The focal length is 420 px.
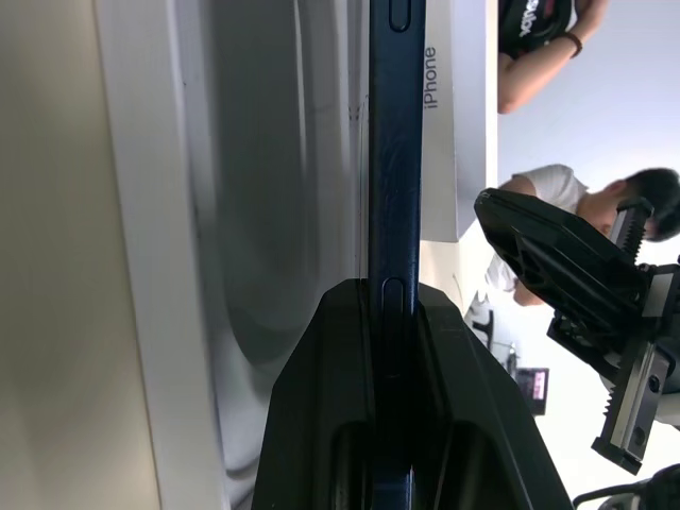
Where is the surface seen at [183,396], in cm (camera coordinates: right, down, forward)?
(-3.5, 3.1, 9.3)

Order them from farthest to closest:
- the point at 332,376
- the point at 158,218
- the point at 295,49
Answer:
the point at 295,49
the point at 158,218
the point at 332,376

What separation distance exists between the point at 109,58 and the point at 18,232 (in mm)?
36

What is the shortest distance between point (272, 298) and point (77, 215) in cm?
5.9

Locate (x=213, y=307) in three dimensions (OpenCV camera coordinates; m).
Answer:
(-0.030, 0.012, 0.098)

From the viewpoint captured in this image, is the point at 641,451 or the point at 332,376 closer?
the point at 332,376

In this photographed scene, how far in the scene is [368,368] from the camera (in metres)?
0.066

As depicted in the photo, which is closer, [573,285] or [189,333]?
[189,333]

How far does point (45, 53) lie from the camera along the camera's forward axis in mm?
69

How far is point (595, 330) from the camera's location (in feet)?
0.524

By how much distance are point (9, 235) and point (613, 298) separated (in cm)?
17.8

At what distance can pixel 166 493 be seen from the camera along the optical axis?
0.099 metres

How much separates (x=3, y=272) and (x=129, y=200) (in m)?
0.025

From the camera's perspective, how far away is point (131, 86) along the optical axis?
0.260 ft

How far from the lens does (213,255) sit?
0.320 feet

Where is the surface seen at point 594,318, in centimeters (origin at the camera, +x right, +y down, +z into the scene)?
(9.5, 2.3, 15.5)

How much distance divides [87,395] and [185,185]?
0.046m

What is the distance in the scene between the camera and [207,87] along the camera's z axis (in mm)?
93

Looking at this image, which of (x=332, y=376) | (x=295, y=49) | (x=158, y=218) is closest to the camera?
(x=332, y=376)

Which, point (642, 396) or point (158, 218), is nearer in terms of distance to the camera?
point (158, 218)

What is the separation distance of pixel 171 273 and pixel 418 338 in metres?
0.052

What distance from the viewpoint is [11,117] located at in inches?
2.58

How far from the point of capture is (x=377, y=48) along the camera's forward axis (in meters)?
0.071
